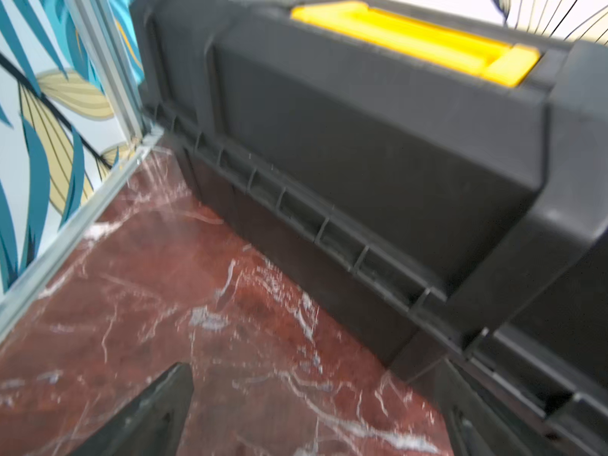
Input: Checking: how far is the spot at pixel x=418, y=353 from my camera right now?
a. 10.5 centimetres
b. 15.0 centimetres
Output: b
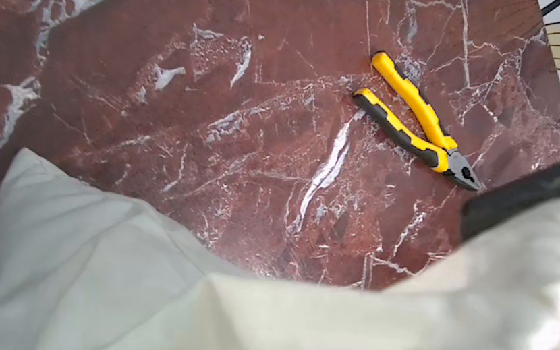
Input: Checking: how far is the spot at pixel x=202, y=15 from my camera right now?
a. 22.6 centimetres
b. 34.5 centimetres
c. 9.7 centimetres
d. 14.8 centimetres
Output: b
